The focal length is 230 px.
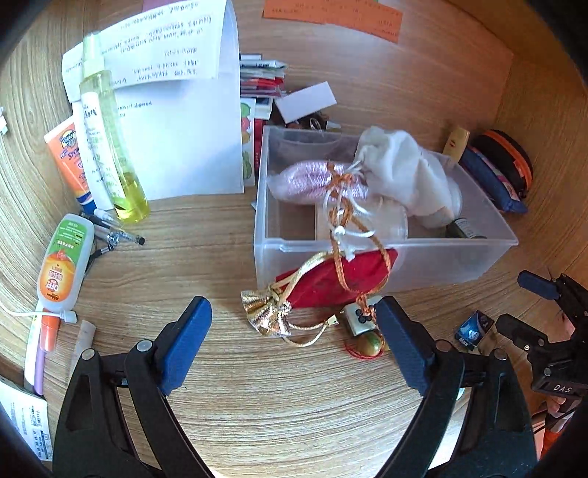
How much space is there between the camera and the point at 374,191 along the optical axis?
6.14 inches

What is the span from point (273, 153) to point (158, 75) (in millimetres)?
152

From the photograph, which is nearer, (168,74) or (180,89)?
(168,74)

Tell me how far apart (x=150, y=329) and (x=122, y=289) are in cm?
5.3

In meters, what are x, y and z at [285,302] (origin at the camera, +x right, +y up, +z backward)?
(-0.005, -0.034, -0.117)

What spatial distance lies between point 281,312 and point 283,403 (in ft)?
0.223

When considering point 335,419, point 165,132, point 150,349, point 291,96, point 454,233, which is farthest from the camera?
point 291,96

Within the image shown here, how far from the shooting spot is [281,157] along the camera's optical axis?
0.247m

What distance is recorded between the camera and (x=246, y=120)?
0.214m

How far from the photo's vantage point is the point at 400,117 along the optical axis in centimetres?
33.1

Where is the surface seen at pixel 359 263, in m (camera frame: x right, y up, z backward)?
(0.035, -0.013, -0.117)

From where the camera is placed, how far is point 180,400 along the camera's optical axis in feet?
0.365

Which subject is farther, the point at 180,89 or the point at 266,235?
the point at 180,89

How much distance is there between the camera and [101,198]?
20.5 centimetres

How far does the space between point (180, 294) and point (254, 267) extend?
68mm

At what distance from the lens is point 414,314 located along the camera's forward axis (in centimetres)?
17.2

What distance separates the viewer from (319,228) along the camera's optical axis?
0.155 meters
